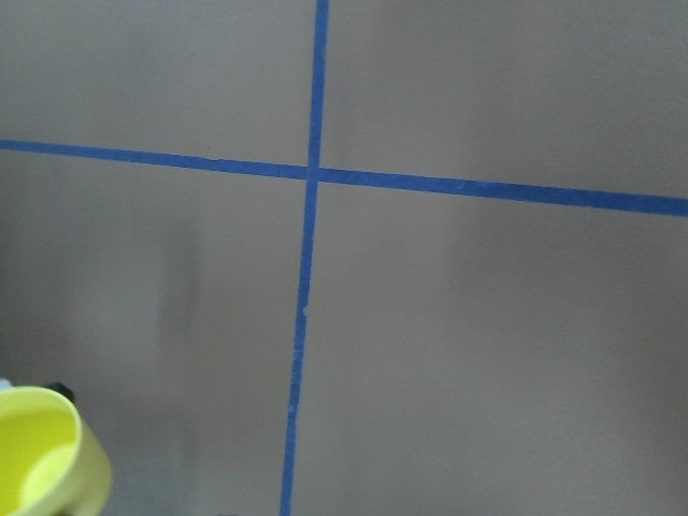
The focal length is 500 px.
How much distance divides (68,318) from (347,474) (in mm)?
326

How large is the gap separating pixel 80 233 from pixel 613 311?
18.12 inches

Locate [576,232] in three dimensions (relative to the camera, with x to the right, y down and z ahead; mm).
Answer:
(138, -14, 295)

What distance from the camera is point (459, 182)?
1.054 feet

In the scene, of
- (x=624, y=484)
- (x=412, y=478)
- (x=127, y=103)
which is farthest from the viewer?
(x=127, y=103)

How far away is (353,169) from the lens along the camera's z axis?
352 millimetres

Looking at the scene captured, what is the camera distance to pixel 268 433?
40.9cm

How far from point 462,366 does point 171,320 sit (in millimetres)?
259

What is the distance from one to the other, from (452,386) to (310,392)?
11.3cm

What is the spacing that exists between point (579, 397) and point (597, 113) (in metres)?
0.170

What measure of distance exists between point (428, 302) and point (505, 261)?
5.8cm

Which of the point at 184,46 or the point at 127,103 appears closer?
the point at 184,46

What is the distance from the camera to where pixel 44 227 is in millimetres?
504

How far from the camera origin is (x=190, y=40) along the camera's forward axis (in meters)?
0.401

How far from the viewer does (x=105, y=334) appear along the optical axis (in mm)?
482

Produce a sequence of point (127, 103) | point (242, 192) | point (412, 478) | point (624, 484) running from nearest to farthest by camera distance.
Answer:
point (624, 484) < point (412, 478) < point (242, 192) < point (127, 103)

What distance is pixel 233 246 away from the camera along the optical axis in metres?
0.404

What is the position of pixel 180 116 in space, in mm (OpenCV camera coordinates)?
(-137, -117, 414)

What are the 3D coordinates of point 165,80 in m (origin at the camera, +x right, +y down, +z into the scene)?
(-0.151, -0.148, 0.417)

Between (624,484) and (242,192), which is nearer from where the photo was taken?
(624,484)

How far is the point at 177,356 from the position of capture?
1.455 feet

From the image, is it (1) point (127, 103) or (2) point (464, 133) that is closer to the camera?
(2) point (464, 133)

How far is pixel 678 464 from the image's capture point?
0.285 m
